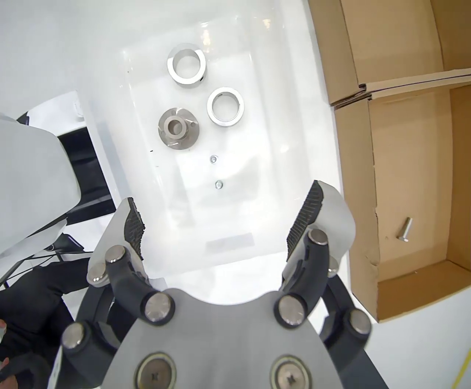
closer one (the flanged hub, the small fastener): flanged hub
the flanged hub physical width (mm): 55
the bolt camera depth (mm): 268
